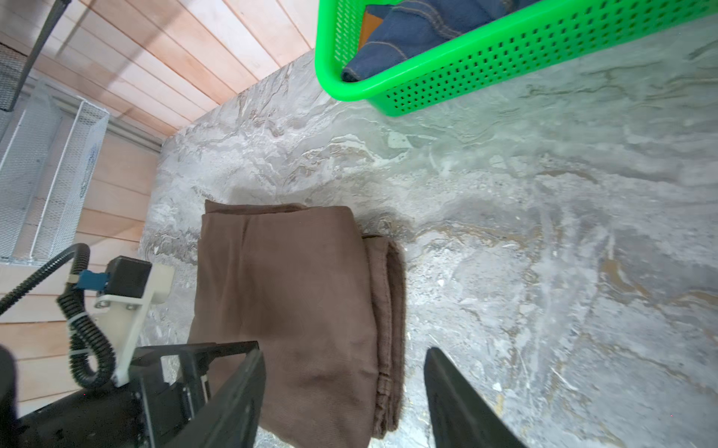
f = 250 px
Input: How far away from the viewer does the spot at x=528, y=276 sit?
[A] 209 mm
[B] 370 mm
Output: [A]
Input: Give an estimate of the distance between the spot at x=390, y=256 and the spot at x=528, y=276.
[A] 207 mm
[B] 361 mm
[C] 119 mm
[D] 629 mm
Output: [C]
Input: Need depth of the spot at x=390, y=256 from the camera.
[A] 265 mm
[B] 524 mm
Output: [A]
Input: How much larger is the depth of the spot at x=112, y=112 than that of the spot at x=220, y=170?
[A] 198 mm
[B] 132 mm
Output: [B]
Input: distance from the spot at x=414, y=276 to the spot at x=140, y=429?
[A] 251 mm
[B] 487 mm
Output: [A]
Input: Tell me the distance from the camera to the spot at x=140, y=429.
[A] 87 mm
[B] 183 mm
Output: [B]
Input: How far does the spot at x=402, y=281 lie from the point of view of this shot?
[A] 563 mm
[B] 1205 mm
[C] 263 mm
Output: [C]
